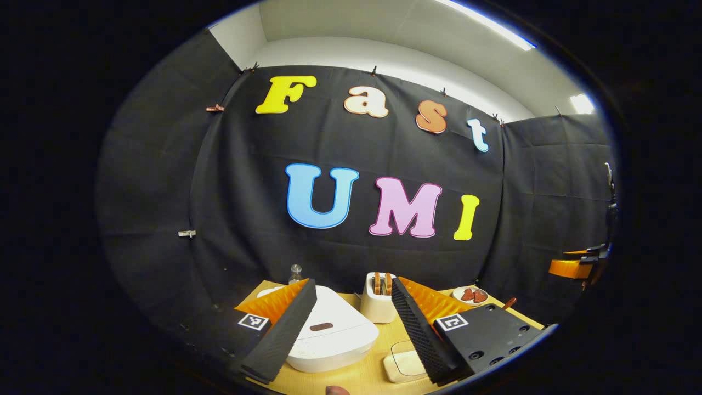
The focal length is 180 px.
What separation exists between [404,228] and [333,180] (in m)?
0.420

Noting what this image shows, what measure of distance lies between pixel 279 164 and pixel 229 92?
26.22 inches

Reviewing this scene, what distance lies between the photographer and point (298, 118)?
2.403ft

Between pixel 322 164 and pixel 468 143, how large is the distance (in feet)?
2.933

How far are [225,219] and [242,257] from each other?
0.223 meters

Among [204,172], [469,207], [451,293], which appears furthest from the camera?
[469,207]

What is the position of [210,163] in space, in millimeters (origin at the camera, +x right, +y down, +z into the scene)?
(-715, -215, 656)

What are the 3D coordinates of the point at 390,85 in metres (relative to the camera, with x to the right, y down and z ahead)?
(0.230, -0.780, 0.810)

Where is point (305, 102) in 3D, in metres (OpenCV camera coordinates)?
(-0.233, -0.567, 0.736)

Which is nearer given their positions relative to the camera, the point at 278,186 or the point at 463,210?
the point at 278,186

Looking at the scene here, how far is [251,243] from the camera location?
702mm

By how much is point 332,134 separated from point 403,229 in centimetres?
60.9

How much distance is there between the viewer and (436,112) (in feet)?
2.709

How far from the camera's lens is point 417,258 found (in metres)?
0.816

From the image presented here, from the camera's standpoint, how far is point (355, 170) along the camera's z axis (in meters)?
0.774

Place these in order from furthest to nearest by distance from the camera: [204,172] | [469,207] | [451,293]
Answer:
[469,207] → [451,293] → [204,172]

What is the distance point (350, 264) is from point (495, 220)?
101.0 cm

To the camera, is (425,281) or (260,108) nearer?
(260,108)

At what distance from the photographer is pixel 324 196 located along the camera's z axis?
755 mm

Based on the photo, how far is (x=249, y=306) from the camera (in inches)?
3.20

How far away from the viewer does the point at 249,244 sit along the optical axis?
0.702m

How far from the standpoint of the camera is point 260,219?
712 mm
